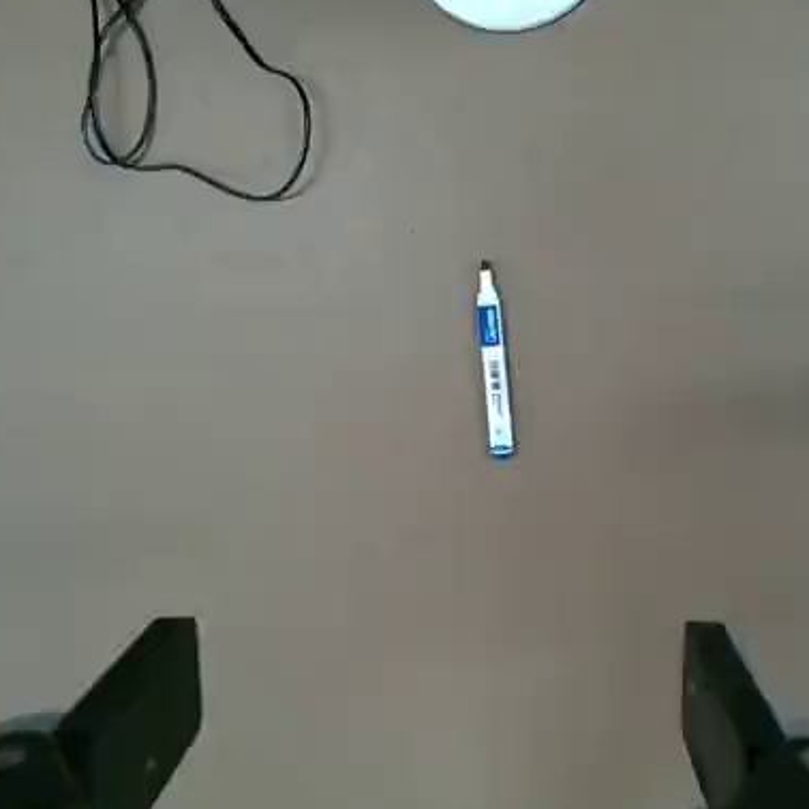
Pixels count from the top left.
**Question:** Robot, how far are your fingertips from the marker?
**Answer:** 0.419m

